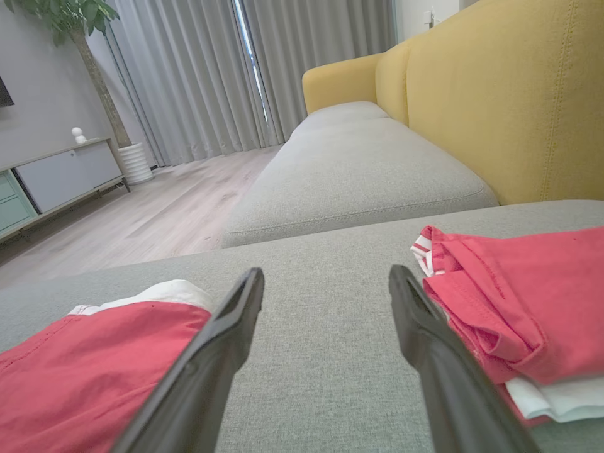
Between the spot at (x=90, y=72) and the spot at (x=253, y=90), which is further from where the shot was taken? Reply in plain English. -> Farther: the spot at (x=253, y=90)
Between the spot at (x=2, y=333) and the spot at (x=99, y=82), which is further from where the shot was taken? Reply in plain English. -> Farther: the spot at (x=99, y=82)
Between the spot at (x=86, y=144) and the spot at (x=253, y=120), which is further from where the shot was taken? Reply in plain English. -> Farther: the spot at (x=253, y=120)
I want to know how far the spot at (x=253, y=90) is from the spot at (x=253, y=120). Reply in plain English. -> Just about 0.30 meters.
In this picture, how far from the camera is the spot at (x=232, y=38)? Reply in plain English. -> Roughly 3.37 meters from the viewpoint.
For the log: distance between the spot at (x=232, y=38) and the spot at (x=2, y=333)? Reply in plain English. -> 3.66 meters
